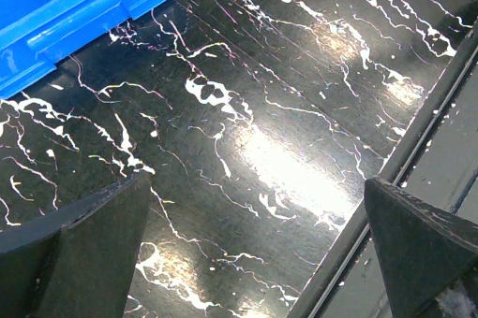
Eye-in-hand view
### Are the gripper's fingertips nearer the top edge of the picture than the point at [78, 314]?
yes

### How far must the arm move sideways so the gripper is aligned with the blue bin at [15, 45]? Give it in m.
left by 0.176

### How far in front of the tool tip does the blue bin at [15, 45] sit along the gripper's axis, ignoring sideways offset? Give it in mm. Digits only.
133

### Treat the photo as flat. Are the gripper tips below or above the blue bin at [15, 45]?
below

